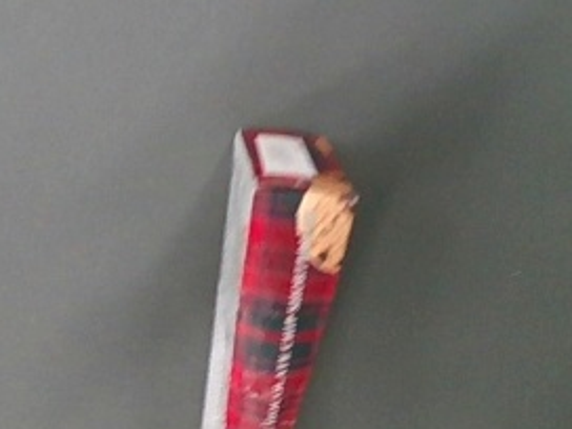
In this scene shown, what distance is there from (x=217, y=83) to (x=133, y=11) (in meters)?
0.050

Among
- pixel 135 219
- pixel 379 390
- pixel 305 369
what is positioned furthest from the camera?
pixel 379 390

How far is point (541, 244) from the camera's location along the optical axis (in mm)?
435

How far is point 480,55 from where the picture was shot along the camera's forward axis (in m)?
0.393

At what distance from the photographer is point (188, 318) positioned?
0.410 meters

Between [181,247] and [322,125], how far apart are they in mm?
90

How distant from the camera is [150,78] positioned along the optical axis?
0.365m

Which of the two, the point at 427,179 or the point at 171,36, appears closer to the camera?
the point at 171,36

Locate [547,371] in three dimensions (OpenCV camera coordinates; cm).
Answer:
(14.1, 8.5, 46.4)

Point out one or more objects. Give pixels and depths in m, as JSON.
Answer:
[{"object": "box", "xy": [274, 377], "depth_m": 0.330}]

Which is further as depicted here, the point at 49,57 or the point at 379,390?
the point at 379,390

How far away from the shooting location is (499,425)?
47.0cm

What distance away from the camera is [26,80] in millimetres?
354

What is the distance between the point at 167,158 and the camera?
380 mm

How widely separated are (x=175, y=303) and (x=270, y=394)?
9.2 centimetres

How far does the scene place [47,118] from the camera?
0.362 meters

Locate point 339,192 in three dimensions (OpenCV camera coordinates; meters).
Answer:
(0.020, -0.009, 0.316)

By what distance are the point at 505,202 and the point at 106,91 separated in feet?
0.674
